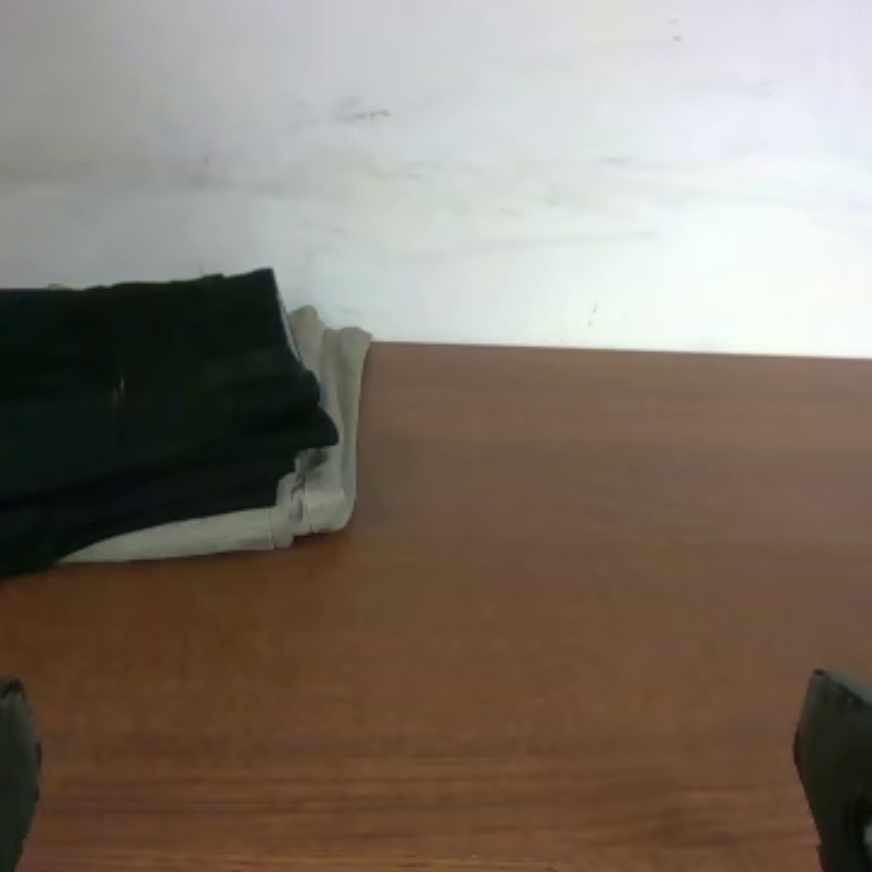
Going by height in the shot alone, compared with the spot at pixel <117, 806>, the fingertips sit higher.
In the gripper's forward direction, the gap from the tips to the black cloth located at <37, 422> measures 11.6 inches.
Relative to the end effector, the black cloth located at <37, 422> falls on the left.
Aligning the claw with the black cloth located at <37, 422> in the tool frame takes 7.8 inches to the left and 3.9 inches down.
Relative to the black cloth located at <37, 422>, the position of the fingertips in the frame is lower.
